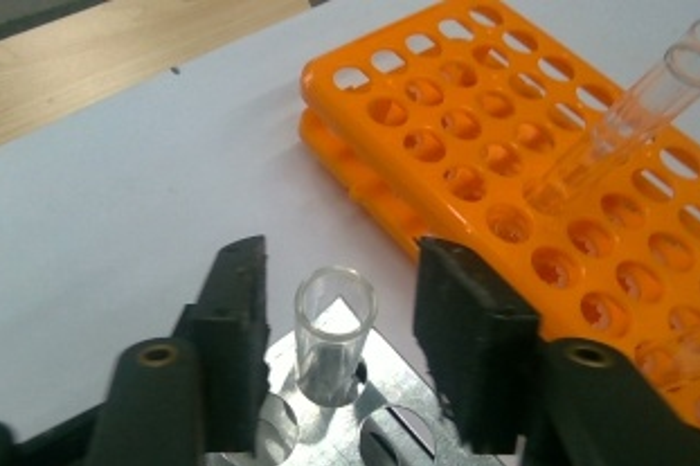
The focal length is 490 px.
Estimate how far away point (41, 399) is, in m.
0.185
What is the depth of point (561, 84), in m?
0.221
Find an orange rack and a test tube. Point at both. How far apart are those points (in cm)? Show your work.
Orange rack: at (453, 100), depth ~ 21.0 cm
Test tube: at (685, 73), depth ~ 12.7 cm
Gap in the image plane ~ 4.0 cm
Depth gap = 21.0 - 12.7 = 8.3 cm
Total distance = sqrt(gap in the image plane**2 + depth gap**2) = sqrt(4.0**2 + 8.3**2) = 9.2 cm
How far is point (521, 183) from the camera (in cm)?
19.2
